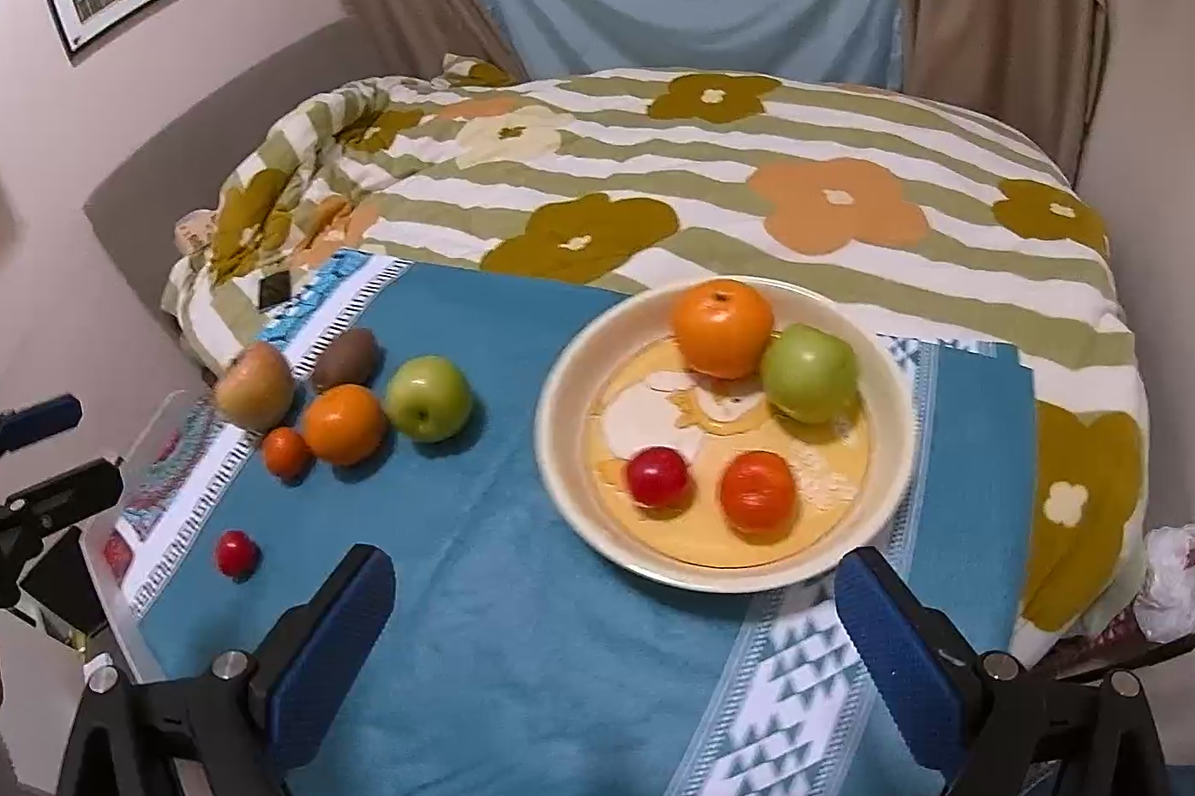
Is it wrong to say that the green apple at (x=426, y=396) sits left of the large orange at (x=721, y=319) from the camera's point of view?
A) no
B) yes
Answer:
A
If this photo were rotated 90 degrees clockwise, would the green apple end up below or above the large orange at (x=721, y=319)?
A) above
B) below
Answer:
A
